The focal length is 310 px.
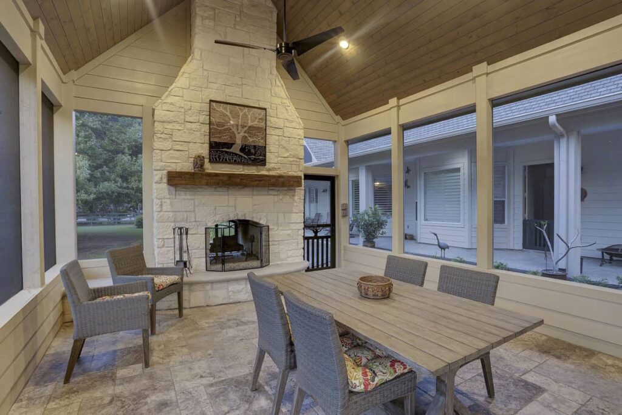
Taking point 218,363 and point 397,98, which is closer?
point 218,363

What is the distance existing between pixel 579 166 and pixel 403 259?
7.86 ft

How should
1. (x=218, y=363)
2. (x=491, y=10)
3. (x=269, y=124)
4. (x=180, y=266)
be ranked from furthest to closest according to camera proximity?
(x=269, y=124) → (x=180, y=266) → (x=491, y=10) → (x=218, y=363)

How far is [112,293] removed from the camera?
10.1 feet

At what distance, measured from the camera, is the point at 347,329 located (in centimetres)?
178

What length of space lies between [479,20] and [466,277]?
2.91 m

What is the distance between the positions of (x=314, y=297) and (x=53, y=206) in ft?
12.3

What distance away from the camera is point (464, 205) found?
470 centimetres

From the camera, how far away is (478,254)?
4.04m

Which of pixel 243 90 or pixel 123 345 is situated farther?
pixel 243 90

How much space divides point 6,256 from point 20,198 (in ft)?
1.77

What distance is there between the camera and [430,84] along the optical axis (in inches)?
179

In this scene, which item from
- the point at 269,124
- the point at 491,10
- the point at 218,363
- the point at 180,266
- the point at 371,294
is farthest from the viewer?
the point at 269,124

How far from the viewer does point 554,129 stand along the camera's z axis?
12.4 feet

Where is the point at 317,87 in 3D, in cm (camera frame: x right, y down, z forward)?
(12, -231, 603)

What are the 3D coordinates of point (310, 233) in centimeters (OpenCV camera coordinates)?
(-2, 50, 619)

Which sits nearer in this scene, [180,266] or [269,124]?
[180,266]

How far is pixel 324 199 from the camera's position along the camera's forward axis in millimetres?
6324

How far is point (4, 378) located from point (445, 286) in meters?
3.29

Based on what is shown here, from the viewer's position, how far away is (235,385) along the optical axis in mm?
2475

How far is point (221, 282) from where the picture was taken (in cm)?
441

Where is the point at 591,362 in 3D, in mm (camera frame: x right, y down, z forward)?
(2521, 1390, 2812)

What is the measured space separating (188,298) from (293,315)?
3.15 m
